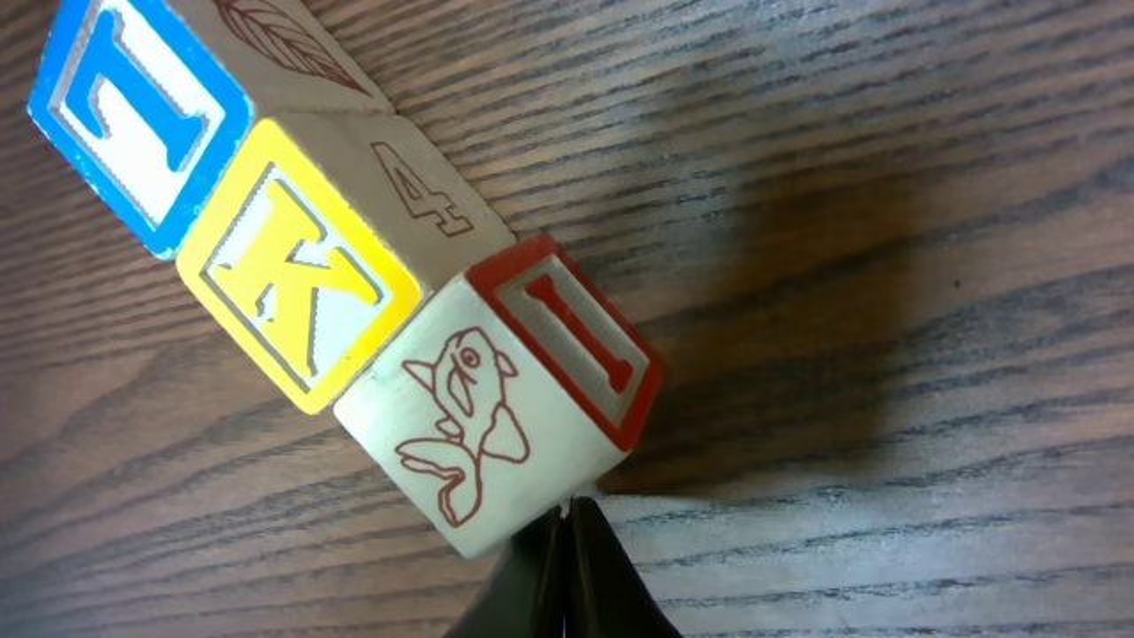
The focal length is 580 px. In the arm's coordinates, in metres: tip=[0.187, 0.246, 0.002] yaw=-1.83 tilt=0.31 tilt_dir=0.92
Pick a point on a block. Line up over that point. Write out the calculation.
Block: pixel (493, 408)
Spot straight below the gripper: (581, 483)
Offset right in the image: about -0.001 m
Offset up in the image: about 0.033 m
Image right, in the arm's axes = (cos(yaw), sin(yaw)) = (cos(-1.83), sin(-1.83)) = (-0.256, -0.967)
Image up, in the arm's axes = (-sin(yaw), cos(yaw)) = (0.967, -0.256)
Move = offset right * image right + offset up * image up = -0.001 * (-0.256, -0.967) + 0.033 * (0.967, -0.256) = (0.032, -0.007) m
Target = tip + move = (0.187, 0.246) + (0.032, -0.007) = (0.219, 0.239) m
Length of the move = sqrt(0.032^2 + (-0.007)^2) = 0.033 m
Lined up before the move (within 0.02 m)? 0.033 >= 0.02, so no
